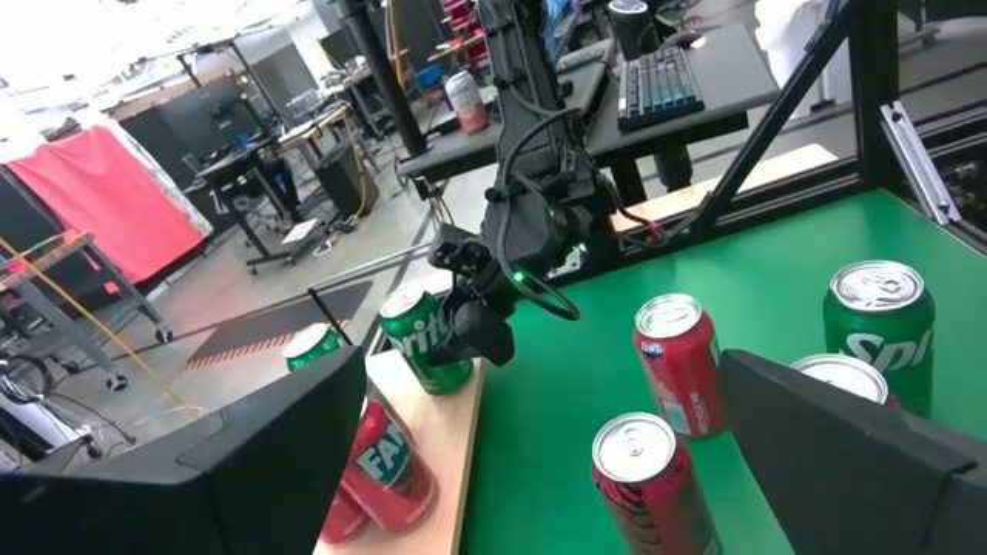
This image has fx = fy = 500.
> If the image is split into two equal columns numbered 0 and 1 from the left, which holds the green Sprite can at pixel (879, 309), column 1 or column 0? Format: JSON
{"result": "column 1"}
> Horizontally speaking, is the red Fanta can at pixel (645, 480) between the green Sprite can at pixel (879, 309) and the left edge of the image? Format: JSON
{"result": "yes"}
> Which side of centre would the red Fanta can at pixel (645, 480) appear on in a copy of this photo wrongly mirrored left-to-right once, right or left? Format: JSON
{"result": "left"}
